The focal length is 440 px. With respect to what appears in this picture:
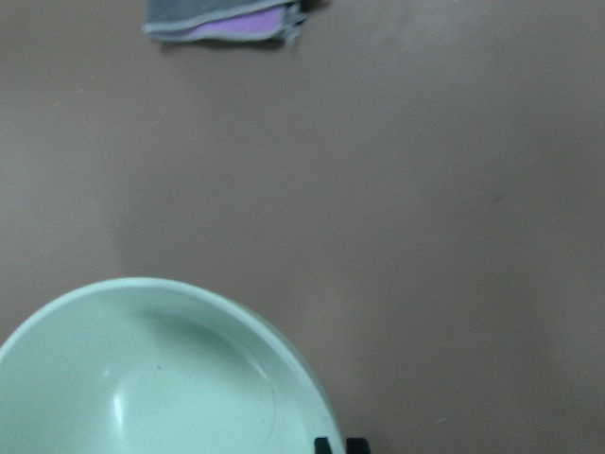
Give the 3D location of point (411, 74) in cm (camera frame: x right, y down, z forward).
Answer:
(6.3, -8.7, 25.0)

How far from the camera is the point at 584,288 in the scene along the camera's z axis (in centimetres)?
22.4

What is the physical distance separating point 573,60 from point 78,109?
1.040 ft

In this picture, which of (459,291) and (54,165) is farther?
(54,165)

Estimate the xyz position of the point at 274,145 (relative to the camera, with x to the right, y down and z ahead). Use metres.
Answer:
(-0.018, -0.050, 0.274)

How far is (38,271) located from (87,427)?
16.7cm

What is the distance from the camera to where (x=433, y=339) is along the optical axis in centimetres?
24.6

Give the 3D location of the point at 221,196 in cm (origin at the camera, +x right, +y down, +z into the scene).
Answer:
(-5.3, -1.9, 28.4)

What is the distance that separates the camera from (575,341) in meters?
0.225

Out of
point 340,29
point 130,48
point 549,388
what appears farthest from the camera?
point 130,48

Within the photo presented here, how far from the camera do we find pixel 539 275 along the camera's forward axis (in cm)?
23.0

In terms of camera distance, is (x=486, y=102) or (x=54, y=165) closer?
(x=486, y=102)

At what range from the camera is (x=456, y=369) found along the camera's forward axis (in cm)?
24.2

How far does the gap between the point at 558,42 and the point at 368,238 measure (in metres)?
0.145

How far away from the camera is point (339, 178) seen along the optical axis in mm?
262

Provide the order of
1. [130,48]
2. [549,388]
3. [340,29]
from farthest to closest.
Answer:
[130,48] → [340,29] → [549,388]

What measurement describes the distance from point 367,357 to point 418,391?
34 mm

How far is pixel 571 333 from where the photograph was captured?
0.740 feet

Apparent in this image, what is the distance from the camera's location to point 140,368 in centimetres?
21.1

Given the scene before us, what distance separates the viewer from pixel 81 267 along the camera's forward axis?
1.034 ft

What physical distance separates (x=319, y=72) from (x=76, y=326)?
19.2 centimetres

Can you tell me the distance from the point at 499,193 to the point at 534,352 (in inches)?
3.39

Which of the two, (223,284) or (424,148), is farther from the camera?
(223,284)
